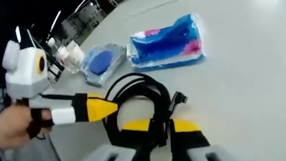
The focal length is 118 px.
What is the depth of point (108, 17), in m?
0.87
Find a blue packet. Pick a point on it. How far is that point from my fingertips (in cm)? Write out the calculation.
Where the fingertips would meet: at (169, 115), depth ≈ 12.8 cm
Blue packet: at (167, 44), depth ≈ 19.8 cm
Forward = object depth − fingertip depth = 19.8 − 12.8 = 7.0 cm
Right of the fingertips ≈ 0.2 cm
Down from the fingertips ≈ -9.4 cm
Total distance = √(forward² + right² + down²) = √(7.0² + 0.2² + (-9.4)²) = 11.7 cm
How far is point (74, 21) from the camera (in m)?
4.12
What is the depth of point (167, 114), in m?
0.12
